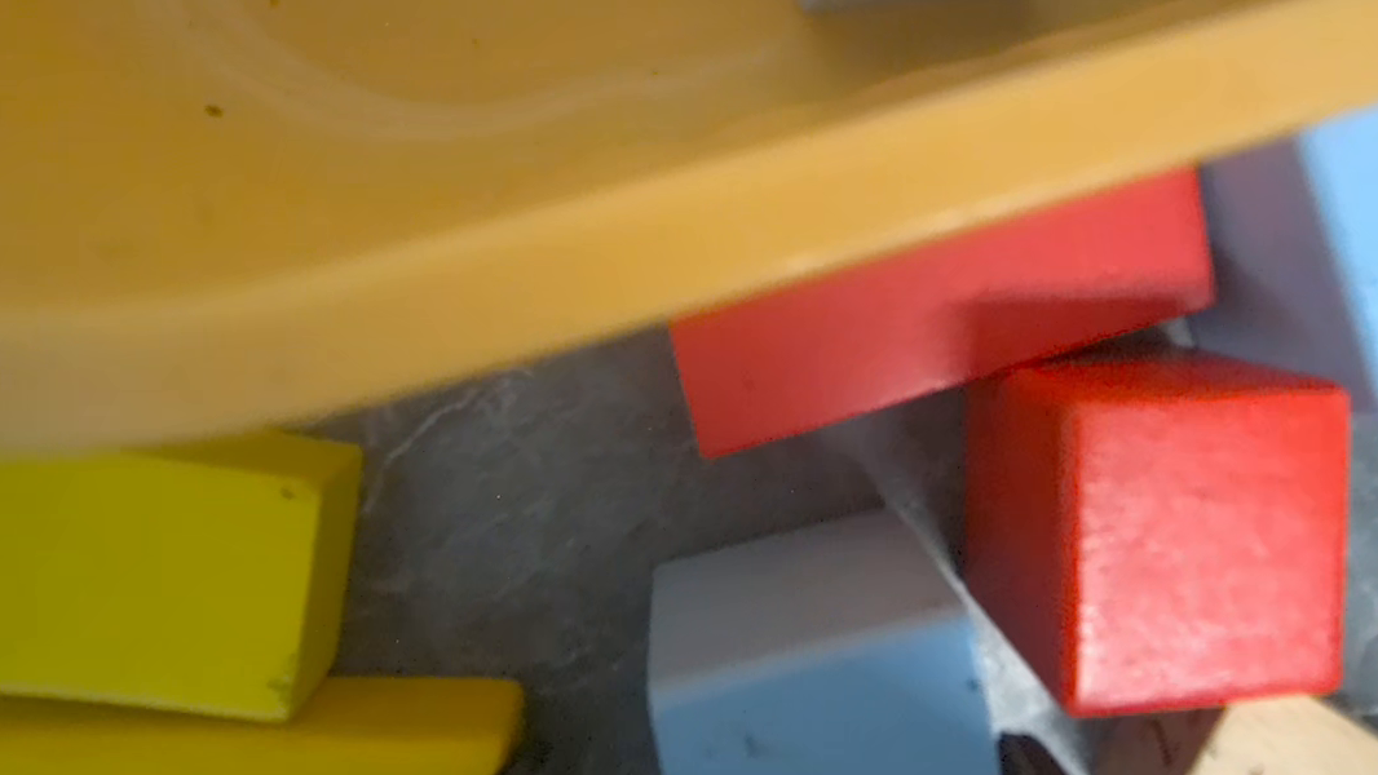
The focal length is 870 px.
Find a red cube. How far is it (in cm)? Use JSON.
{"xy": [1080, 274], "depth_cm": 9.3}
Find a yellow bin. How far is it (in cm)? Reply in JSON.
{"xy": [182, 38], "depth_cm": 9.1}
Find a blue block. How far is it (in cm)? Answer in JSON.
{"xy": [821, 711], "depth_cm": 7.8}
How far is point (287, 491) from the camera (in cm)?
8.7
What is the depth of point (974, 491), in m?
0.105
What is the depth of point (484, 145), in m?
0.095
